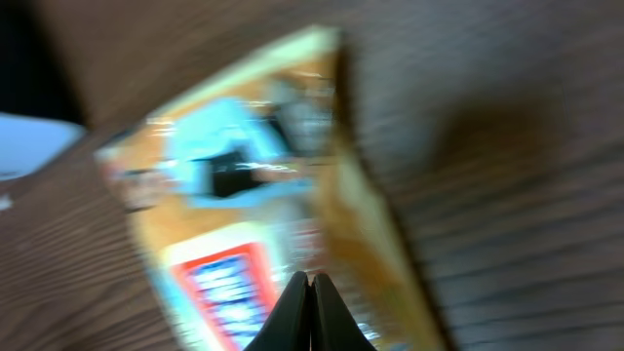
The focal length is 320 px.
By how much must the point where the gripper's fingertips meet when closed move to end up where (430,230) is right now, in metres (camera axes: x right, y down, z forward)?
(0.049, -0.012, 0.033)

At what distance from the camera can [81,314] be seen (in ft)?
0.772

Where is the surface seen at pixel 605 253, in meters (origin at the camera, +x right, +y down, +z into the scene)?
(0.101, 0.027, 0.107)

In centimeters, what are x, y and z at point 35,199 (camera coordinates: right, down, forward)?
(-20.2, 1.9, 23.1)

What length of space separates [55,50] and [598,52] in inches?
10.54

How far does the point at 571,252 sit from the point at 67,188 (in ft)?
0.911

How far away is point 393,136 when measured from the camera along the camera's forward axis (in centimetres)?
12.6

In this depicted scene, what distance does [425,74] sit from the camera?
0.118 meters

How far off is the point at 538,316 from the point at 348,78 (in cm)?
11.7

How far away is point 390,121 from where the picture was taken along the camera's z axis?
126mm

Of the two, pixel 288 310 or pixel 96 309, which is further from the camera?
pixel 96 309

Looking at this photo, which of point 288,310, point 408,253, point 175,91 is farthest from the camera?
point 175,91

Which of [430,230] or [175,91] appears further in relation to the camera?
[175,91]

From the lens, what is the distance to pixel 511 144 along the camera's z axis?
4.39 inches

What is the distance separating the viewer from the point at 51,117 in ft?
0.563

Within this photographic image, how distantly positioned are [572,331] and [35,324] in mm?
365

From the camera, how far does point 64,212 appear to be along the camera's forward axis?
220mm

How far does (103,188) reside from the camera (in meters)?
0.199

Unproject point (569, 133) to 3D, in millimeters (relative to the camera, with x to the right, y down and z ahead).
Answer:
(87, -14, 105)

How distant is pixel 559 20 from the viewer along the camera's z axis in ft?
0.330

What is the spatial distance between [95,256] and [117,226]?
37mm

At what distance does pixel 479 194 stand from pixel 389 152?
0.037 meters

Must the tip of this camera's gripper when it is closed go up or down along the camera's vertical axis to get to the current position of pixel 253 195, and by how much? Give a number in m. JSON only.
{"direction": "up", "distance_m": 0.028}

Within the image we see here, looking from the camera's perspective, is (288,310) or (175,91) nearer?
(288,310)

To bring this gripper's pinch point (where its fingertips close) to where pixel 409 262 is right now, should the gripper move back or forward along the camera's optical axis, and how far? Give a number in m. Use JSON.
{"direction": "forward", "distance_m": 0.038}

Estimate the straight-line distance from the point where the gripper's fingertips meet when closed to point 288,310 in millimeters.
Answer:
26

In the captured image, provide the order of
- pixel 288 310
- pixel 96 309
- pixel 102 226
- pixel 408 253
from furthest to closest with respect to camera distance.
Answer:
1. pixel 96 309
2. pixel 102 226
3. pixel 408 253
4. pixel 288 310
